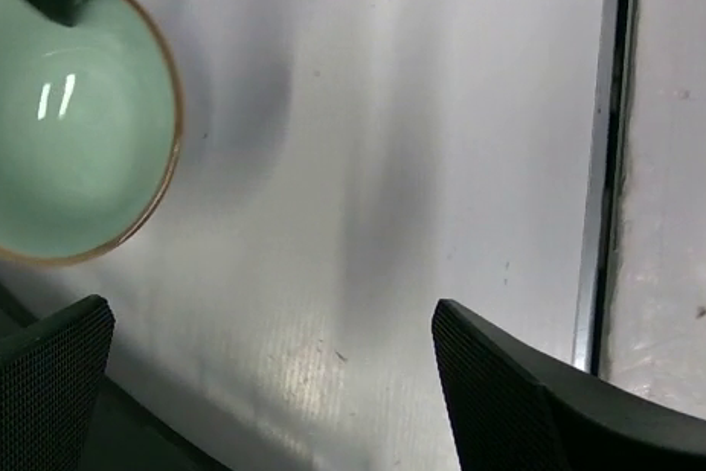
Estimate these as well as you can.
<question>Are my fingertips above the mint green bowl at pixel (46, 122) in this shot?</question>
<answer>no</answer>
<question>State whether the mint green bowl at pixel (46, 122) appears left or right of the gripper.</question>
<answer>left</answer>
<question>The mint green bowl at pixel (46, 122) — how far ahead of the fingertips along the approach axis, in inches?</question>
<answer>5.3 in</answer>
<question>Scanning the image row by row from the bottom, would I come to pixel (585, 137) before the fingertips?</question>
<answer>no</answer>
